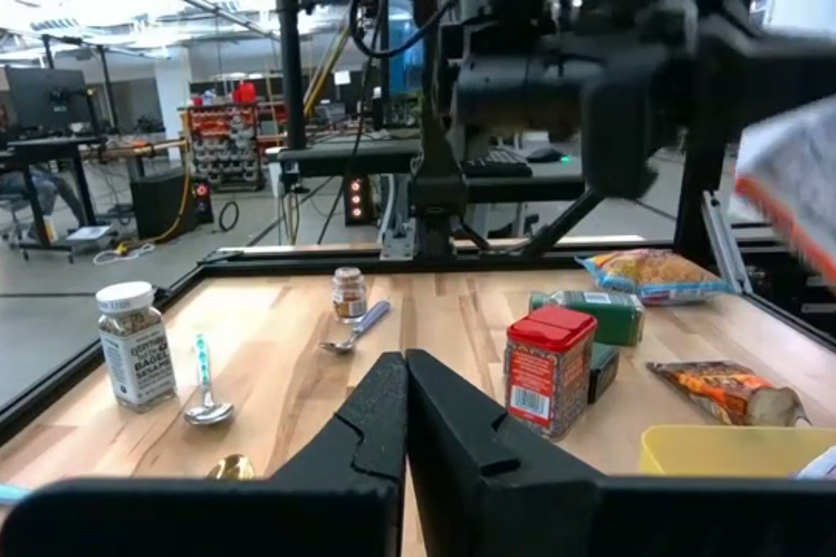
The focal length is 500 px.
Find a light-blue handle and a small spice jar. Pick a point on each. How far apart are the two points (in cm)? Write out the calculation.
Light-blue handle: at (380, 308), depth ≈ 61.7 cm
Small spice jar: at (129, 324), depth ≈ 42.5 cm
Gap in the image plane ≈ 22.2 cm
Depth gap = 61.7 − 42.5 = 19.2 cm
Straight-line distance = √(gap in the image plane² + depth gap²) = √(22.2² + 19.2²) = 29.4 cm
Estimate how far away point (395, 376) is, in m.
0.090
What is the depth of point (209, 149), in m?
4.896
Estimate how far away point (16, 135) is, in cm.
390.9
